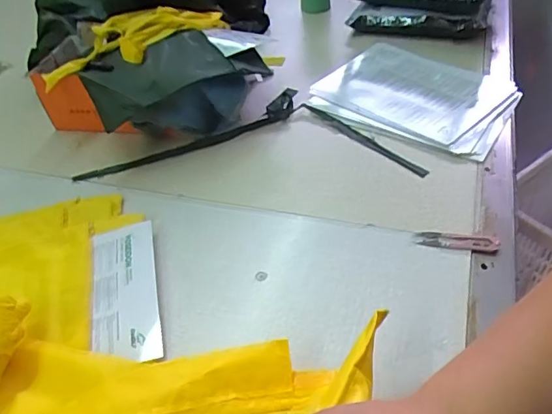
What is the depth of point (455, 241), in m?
0.623
